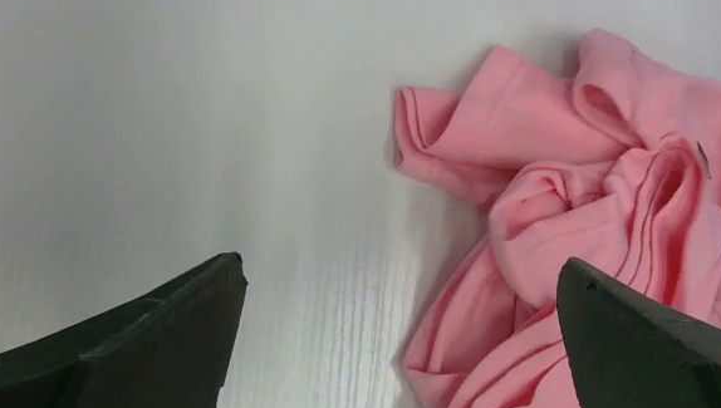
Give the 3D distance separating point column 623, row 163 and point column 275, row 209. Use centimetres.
Roughly 18.2 centimetres in a straight line.
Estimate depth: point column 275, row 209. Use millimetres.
I'd say 248 millimetres.
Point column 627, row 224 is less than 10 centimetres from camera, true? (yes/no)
no
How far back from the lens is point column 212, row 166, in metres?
Depth: 0.239 metres.
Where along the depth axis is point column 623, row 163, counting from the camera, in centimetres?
It's about 27.9 centimetres away.
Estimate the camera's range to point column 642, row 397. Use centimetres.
It's roughly 9.3 centimetres from the lens.
